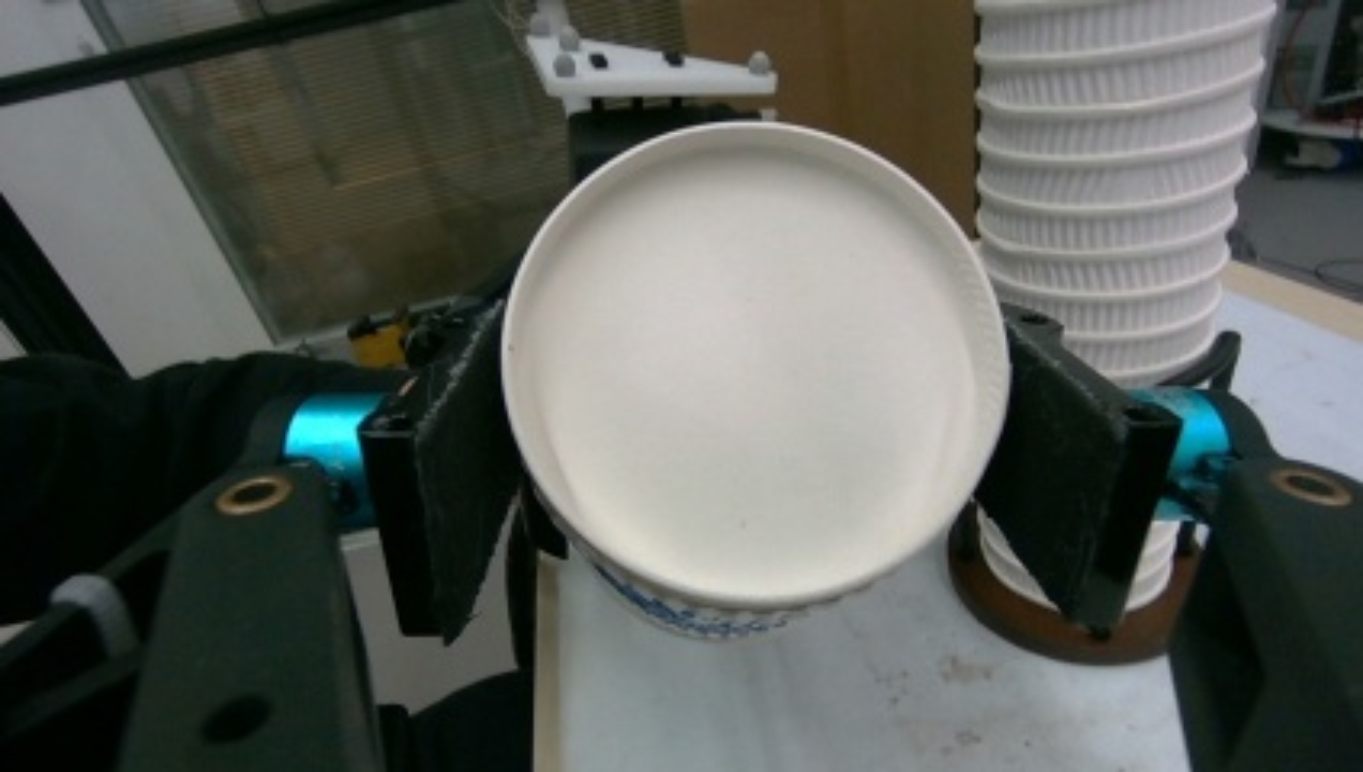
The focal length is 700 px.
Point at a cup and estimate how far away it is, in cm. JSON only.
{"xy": [757, 352], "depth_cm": 9.0}
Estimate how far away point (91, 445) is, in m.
0.324
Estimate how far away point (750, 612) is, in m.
0.084
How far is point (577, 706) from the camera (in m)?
0.319
